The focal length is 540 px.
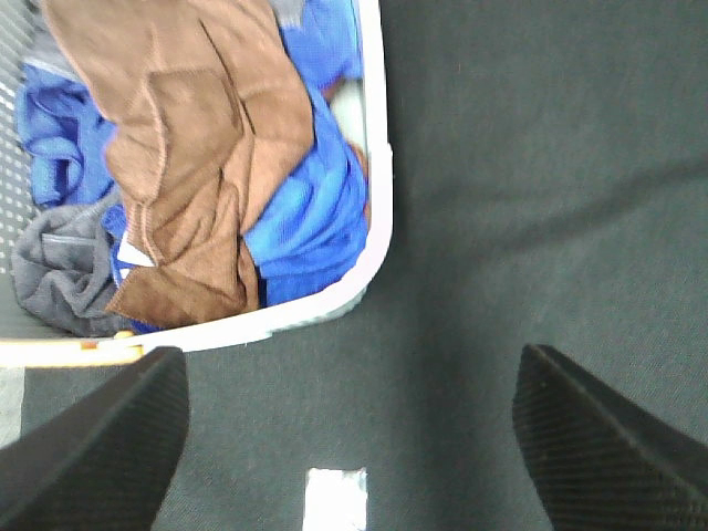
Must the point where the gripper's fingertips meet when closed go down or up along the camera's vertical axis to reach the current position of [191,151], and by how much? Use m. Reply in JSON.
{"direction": "up", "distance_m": 0.089}

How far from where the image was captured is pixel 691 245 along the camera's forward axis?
1.412 ft

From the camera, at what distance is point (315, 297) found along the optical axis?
0.803 ft

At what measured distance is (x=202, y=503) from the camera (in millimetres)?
410

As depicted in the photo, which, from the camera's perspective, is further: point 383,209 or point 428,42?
point 428,42

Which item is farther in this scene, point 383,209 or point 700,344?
point 700,344

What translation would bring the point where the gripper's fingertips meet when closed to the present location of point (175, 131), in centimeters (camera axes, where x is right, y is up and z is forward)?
(-10.7, 9.9, 21.2)

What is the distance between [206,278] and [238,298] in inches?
1.01

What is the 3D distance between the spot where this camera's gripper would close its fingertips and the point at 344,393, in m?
0.312

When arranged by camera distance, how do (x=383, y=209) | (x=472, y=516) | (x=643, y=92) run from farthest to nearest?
1. (x=643, y=92)
2. (x=472, y=516)
3. (x=383, y=209)

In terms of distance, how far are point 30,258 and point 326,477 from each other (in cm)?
26.1

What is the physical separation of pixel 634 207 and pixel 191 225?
0.341 meters

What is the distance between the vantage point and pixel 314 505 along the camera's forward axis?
405 millimetres

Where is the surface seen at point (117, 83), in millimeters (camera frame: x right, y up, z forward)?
(-171, 116, 403)

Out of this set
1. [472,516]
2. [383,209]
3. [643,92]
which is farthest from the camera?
[643,92]

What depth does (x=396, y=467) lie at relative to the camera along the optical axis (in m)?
0.407

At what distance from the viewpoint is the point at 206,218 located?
368mm

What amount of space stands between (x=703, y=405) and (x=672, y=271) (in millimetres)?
100

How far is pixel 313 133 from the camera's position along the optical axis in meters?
0.399

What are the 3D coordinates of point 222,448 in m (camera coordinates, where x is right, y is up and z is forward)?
(-0.098, -0.157, 0.417)

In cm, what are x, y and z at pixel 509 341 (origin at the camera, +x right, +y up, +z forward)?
(12.2, -7.7, 42.2)

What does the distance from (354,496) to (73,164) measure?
32.6cm

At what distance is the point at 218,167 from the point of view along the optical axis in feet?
1.212

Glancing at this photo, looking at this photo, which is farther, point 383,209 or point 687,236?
point 687,236

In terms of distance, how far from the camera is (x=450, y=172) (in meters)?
0.455

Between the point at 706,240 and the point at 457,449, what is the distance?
0.253 metres

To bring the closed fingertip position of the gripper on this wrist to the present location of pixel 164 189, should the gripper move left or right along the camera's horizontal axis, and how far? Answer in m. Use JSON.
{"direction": "left", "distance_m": 0.117}
